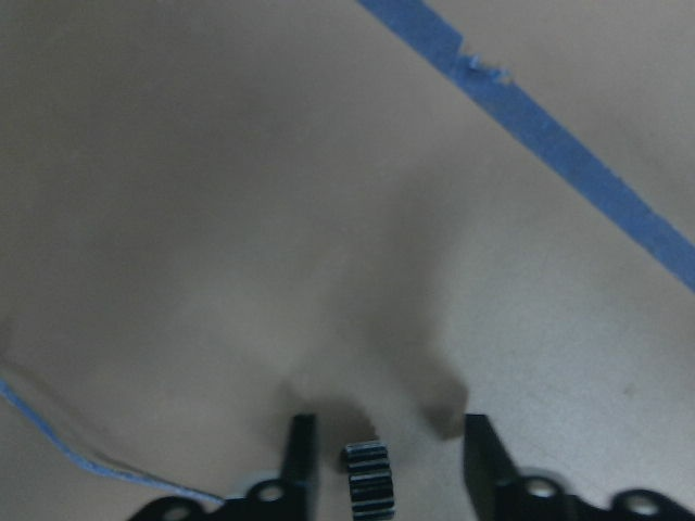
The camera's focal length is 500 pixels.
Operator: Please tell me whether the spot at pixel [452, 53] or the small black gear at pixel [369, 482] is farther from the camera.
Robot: the small black gear at pixel [369, 482]
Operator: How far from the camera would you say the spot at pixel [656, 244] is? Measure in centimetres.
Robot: 14.6 centimetres
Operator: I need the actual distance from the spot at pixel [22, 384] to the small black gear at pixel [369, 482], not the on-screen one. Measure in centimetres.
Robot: 10.4 centimetres
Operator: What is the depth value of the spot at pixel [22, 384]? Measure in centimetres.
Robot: 14.3 centimetres
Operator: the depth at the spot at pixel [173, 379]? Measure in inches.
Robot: 5.8 inches
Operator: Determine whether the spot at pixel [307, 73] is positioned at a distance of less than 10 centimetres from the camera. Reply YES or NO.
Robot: NO
